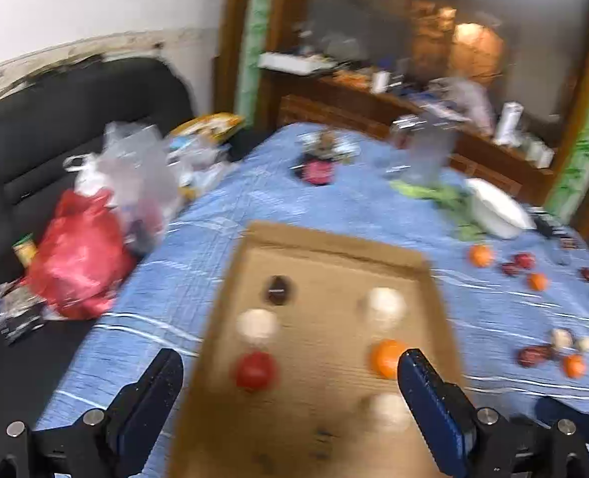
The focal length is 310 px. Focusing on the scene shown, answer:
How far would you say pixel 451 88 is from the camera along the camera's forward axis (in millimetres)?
947

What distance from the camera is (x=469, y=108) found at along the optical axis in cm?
89.4

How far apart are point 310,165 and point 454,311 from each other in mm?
295

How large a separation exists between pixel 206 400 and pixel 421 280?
25.6 centimetres

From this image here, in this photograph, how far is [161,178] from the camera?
69.3 cm

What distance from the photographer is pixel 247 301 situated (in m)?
0.278

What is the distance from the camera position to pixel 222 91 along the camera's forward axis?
4.418 ft

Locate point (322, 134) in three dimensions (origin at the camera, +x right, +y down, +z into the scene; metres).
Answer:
(0.041, -0.156, 0.442)

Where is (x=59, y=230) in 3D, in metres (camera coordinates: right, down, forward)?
(-0.443, -0.027, 0.460)

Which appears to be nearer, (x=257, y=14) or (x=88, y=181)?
(x=88, y=181)

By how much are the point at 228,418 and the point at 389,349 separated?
0.445 ft

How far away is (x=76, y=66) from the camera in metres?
0.770

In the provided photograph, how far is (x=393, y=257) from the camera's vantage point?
326mm

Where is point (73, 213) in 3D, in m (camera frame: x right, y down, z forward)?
(-0.441, -0.062, 0.501)

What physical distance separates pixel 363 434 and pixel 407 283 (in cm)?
19.1

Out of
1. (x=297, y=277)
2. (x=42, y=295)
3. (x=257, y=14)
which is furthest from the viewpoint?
(x=257, y=14)

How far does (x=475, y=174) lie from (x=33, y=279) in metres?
1.308

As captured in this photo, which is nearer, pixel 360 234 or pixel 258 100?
pixel 360 234

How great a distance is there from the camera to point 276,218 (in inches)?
15.06

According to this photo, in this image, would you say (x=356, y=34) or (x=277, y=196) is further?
(x=356, y=34)

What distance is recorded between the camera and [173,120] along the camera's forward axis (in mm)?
1109

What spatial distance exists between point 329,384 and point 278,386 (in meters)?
0.041

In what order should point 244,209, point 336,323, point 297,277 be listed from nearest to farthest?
point 336,323, point 297,277, point 244,209
